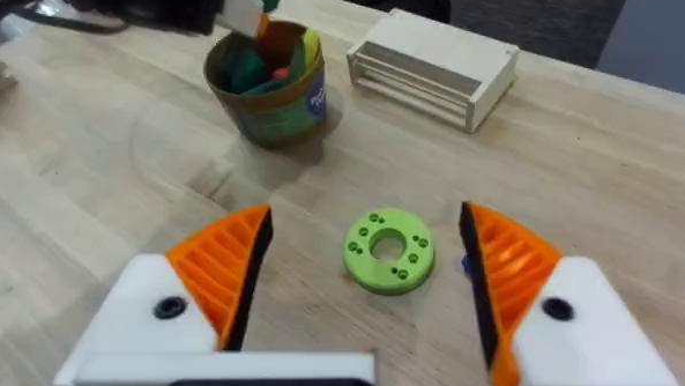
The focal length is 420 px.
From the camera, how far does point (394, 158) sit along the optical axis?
0.50m

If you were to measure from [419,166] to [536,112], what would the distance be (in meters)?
0.16

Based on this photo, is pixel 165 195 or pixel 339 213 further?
pixel 165 195

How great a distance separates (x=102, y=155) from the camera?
0.58 meters

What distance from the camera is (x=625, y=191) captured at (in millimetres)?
431

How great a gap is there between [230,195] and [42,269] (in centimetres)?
22.4

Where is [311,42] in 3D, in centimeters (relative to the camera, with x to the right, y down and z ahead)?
(-3.5, -17.1, 47.9)

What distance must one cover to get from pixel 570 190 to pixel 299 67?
323 millimetres

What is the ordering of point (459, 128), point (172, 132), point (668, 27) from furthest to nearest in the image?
point (668, 27) → point (172, 132) → point (459, 128)

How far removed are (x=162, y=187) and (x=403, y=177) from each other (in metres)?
0.30

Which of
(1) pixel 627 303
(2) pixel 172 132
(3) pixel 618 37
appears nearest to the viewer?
(1) pixel 627 303

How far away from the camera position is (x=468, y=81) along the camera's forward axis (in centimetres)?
49.0

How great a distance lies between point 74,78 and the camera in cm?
68.9

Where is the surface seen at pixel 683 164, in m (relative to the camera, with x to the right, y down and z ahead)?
(0.362, -0.030, 0.437)

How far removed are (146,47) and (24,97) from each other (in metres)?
0.20

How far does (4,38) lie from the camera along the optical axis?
2.599 ft

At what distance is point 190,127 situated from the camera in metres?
0.58

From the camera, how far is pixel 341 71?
0.61 metres

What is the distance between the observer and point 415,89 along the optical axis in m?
0.53

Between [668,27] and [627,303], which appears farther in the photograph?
[668,27]

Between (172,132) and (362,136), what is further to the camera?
(172,132)

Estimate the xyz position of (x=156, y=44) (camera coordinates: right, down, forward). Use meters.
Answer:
(-0.309, -0.248, 0.711)

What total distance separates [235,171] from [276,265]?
0.15m
